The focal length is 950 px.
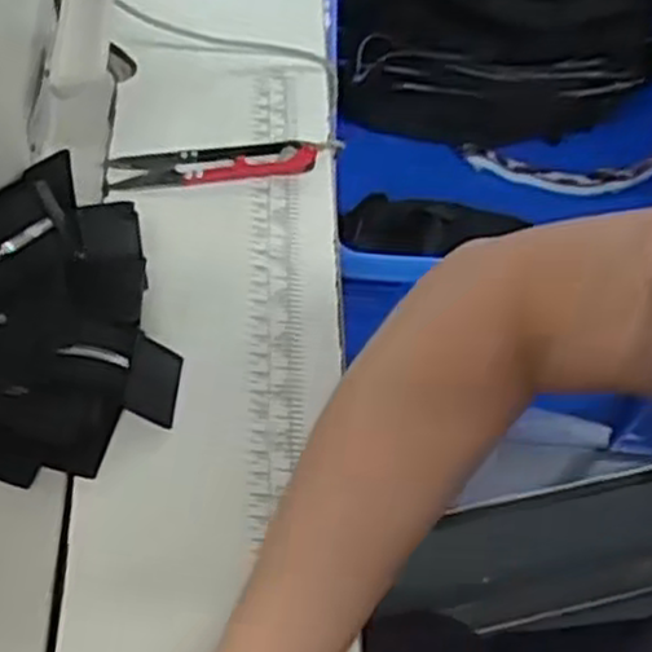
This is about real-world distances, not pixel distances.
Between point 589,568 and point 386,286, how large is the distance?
695 mm

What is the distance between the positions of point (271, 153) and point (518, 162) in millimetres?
456

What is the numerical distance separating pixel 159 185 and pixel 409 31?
0.42 meters

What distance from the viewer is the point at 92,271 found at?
406 mm

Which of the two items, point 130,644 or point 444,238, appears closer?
point 130,644

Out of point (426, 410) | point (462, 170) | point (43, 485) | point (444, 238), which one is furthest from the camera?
point (462, 170)

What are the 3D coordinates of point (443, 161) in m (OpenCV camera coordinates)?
(0.102, -0.145, 0.881)

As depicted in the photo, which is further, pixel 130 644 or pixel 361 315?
pixel 361 315

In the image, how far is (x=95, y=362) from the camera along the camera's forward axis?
1.243 ft

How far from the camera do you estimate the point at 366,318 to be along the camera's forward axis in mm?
543

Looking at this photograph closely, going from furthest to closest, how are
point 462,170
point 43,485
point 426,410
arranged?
1. point 462,170
2. point 43,485
3. point 426,410

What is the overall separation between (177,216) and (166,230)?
1.1 cm

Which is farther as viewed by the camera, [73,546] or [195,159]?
[195,159]

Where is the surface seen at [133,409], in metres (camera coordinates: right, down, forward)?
(-0.079, 0.034, 0.383)

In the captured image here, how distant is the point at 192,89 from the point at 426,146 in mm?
407

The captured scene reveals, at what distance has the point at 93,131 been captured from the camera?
1.625 feet

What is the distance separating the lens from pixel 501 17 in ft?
2.66

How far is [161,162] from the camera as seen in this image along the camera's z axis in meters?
0.48

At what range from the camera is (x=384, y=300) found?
53.5 centimetres

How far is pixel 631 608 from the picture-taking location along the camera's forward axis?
3.489ft

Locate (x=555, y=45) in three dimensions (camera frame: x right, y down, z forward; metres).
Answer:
(0.186, -0.228, 0.837)

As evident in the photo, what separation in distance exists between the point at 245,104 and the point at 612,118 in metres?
0.50

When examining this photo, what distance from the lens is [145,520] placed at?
0.36 m
